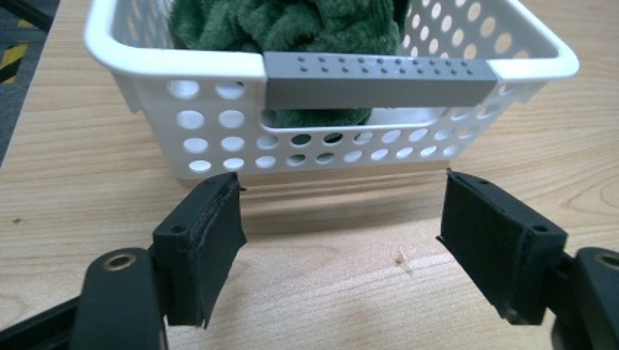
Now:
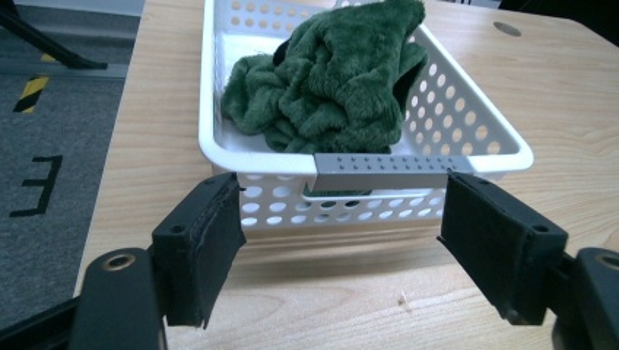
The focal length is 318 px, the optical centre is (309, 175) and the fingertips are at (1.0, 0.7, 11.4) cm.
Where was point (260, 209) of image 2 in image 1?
[210, 147]
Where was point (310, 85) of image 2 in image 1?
out of view
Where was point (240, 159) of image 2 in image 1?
[149, 59]
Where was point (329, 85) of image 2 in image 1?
out of view
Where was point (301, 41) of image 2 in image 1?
out of view
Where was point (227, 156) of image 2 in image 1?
[128, 54]
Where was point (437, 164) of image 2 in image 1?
[445, 67]
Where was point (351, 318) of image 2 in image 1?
[334, 283]
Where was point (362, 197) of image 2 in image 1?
[345, 128]
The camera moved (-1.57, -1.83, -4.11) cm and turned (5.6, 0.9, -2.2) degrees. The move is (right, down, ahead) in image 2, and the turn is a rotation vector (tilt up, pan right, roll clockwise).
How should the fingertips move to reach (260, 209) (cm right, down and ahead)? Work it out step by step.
In image 1: (210, 147)
Lens distortion: small
Without the rotation = (210, 147) rotated by (-5.6, -0.9, 2.2) degrees = (205, 174)
Disparity in x = 205 - 260 = -55 px
Pixels from centre = 205 - 309 = -104 px
Depth = (focal length * move right - pixels from centre * move ahead) / disparity = (318 * (-1.57) - (-104) * (-4.11)) / (-55) = (-499.26 - 427.44) / (-55) = -926.7 / (-55) = 16.8 cm
Right of the camera = (x - centre x) * depth / focal length = (260 - 309) * 16.8 / 318 = -2.6 cm
Down from the camera = (y - centre y) * depth / focal length = (209 - 175) * 16.8 / 318 = 1.8 cm
Offset = (right, down, depth) - fingertips = (-2.6, 1.8, 16.8) - (1.0, 0.7, 11.4) = (-3.6, 1.1, 5.4) cm
Is that point where the fingertips would close? no
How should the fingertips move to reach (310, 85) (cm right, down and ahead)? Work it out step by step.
In image 1: out of view, so can't triangulate
Estimated depth ~ 18.5 cm
Right of the camera = (x - centre x) * depth / focal length = (310 - 309) * 18.5 / 318 = 0.1 cm
Down from the camera = (y - centre y) * depth / focal length = (85 - 175) * 18.5 / 318 = -5.2 cm
Offset = (right, down, depth) - fingertips = (0.1, -5.2, 18.5) - (1.0, 0.7, 11.4) = (-0.9, -5.9, 7.1) cm
Is that point where the fingertips would close? no
